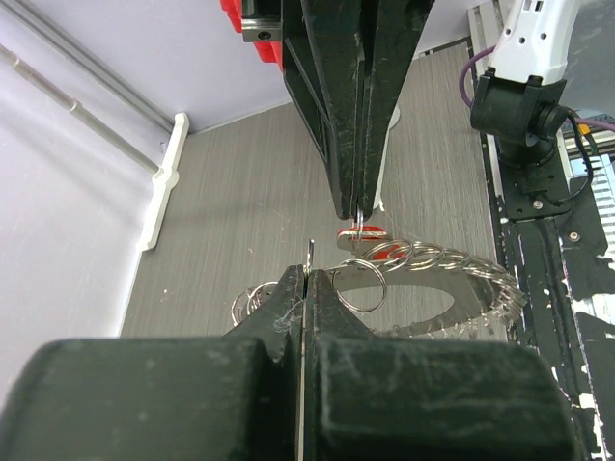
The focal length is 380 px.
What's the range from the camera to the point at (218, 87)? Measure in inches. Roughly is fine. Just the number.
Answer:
34
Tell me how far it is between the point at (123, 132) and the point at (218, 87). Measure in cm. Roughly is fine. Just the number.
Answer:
25
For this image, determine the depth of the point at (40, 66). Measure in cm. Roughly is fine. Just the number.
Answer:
73
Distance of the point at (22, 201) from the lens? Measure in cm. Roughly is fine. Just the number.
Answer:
67
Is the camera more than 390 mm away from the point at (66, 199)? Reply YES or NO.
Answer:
YES
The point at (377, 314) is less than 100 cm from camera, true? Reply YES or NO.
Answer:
YES
